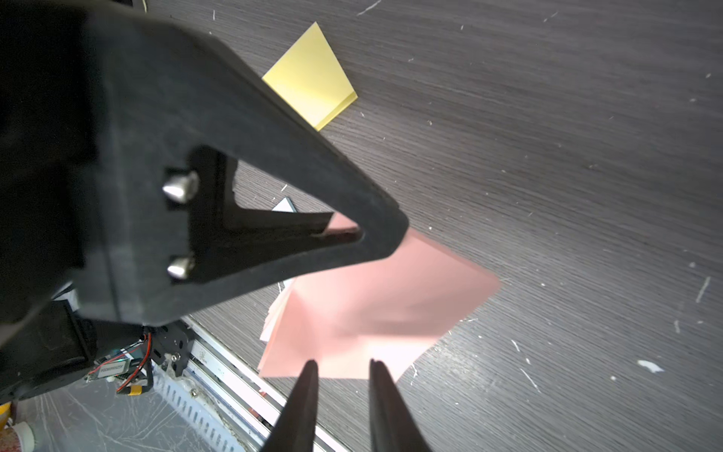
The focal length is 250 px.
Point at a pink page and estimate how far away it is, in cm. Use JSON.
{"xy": [377, 309], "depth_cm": 10.5}
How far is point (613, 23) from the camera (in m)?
0.169
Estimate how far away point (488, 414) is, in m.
0.211
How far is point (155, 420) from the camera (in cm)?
36.8
